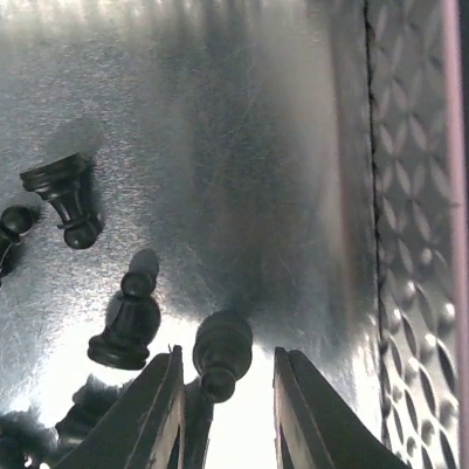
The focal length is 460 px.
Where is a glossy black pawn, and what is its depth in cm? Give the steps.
Position in the image: (55, 180)
Edge pixels: (50, 164), (81, 248)
Span in pixels = √((81 - 50)² + (248 - 164)²) = 90 px
True span ≈ 2.3 cm
Depth = focal length × true span / span in pixels = 460 × 2.3 / 90 = 11.8 cm
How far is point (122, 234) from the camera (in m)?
0.123
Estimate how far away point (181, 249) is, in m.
0.123
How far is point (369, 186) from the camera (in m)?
0.118
